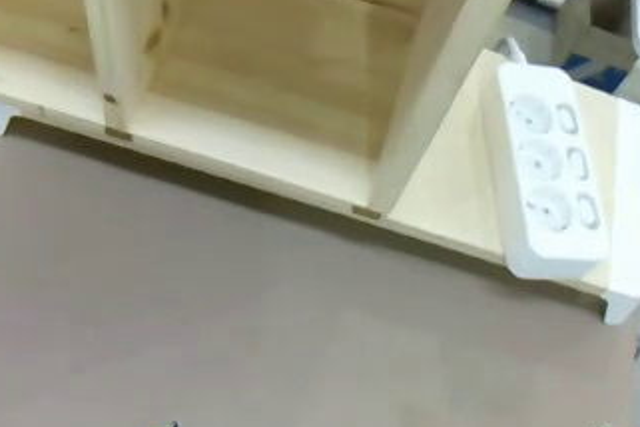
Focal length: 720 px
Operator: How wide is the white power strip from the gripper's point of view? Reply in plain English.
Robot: About 8.2 cm across.
